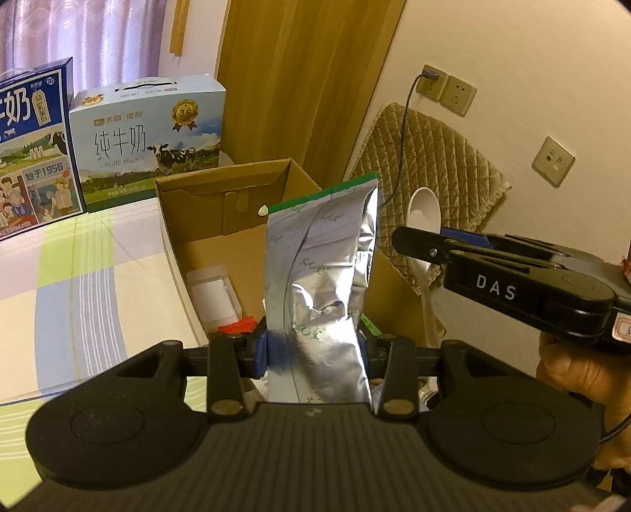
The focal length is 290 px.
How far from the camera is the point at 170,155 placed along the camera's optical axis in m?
0.45

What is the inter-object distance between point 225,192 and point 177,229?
9.2 cm

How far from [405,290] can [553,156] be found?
20.35 inches

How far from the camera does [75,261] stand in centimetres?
34.9

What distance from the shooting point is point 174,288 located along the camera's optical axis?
378 millimetres

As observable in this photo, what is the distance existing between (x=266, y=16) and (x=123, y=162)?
413mm

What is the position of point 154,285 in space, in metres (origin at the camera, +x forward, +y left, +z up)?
(0.371, 0.223, -0.047)

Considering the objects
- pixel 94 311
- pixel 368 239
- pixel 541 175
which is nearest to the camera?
pixel 368 239

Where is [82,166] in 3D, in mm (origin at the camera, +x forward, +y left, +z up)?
(358, 378, 140)

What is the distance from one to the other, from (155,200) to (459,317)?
848mm

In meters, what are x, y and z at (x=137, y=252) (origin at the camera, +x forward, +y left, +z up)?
(0.399, 0.273, 0.000)

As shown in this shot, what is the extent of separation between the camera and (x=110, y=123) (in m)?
0.34

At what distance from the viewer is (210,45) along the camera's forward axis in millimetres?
507

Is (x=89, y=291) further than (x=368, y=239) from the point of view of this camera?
Yes

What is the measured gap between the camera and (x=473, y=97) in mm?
573

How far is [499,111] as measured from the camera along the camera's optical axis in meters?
0.53

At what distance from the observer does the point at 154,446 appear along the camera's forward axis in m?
0.04

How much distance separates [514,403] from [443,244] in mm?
117

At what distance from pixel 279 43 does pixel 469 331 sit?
36.39 inches

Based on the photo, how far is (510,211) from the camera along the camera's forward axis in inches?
23.32

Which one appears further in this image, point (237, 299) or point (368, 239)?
point (237, 299)

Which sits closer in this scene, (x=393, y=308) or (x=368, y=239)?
(x=368, y=239)

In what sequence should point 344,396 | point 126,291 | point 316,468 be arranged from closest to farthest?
1. point 316,468
2. point 344,396
3. point 126,291
